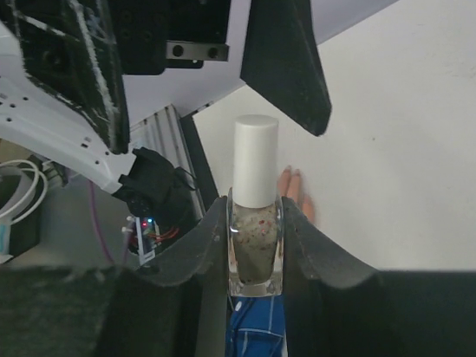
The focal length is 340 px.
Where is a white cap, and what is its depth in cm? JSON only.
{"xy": [256, 132], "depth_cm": 11.3}
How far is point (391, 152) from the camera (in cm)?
52.3
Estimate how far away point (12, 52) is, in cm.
28.5
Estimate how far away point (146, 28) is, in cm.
15.7
